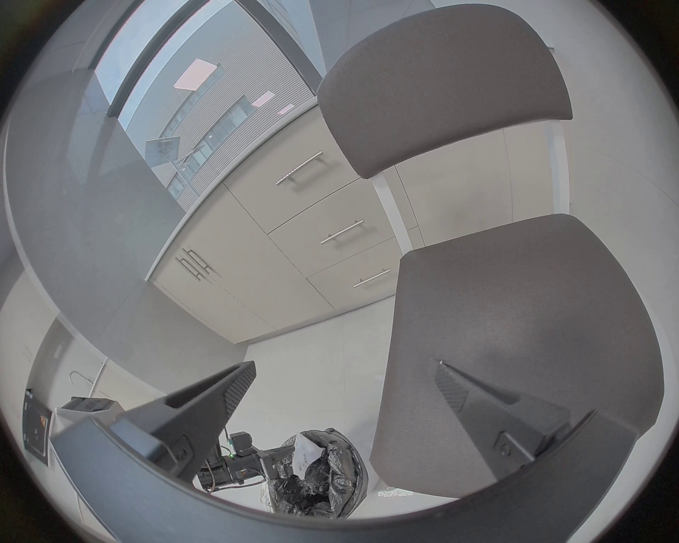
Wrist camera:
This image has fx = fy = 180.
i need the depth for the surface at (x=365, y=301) About 33.9 in.
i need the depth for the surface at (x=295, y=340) About 38.7 in.
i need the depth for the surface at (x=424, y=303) About 9.7 in.
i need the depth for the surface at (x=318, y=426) About 22.6 in.
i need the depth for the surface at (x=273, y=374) About 34.5 in.
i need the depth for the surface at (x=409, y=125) About 8.2 in.
